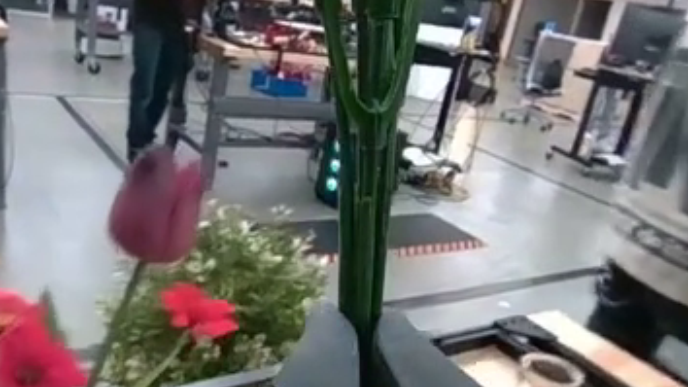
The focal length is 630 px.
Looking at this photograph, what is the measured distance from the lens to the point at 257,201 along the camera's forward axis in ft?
11.647

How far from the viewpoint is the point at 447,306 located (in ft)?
9.154

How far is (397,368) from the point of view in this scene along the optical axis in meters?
0.082

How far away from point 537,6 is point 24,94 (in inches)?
167.19

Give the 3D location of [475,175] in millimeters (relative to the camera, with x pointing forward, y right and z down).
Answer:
(4828, 977, -124)

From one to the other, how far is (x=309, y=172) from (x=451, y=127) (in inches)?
42.68

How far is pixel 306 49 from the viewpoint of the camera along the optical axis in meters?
3.583

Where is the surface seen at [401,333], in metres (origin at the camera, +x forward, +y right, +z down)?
(0.095, 0.009, 0.021)

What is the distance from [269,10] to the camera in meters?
3.738

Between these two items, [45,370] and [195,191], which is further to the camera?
[195,191]

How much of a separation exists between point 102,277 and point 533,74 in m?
4.330

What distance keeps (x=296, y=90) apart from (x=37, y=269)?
2.088m

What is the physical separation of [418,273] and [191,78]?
6.653 ft

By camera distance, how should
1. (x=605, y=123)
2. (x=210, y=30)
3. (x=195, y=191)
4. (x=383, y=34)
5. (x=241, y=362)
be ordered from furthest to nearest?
(x=605, y=123) → (x=210, y=30) → (x=241, y=362) → (x=195, y=191) → (x=383, y=34)

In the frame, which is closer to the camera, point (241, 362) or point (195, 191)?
point (195, 191)

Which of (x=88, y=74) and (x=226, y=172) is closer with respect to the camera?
(x=226, y=172)

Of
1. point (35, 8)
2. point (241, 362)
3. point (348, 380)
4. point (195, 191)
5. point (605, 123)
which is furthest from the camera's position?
point (35, 8)

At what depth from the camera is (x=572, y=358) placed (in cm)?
79.6

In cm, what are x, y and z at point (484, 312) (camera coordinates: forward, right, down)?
(279.9, 61.8, 52.8)

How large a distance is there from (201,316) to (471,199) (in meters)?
4.067

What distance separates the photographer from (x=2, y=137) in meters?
2.861

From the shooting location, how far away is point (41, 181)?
3.263 m

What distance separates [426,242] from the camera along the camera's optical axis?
132.24 inches
